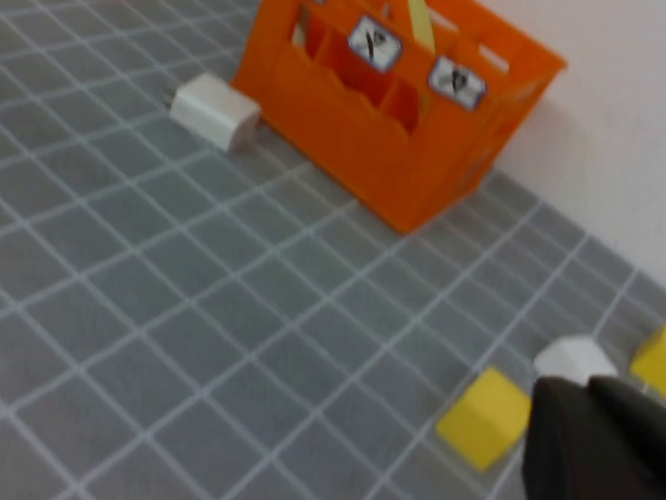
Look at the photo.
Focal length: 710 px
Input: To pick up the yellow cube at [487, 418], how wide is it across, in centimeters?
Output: 3.5 cm
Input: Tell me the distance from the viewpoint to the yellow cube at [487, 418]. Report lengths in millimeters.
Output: Roughly 382 mm.
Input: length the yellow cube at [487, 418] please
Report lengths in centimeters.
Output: It measures roughly 5.0 cm.
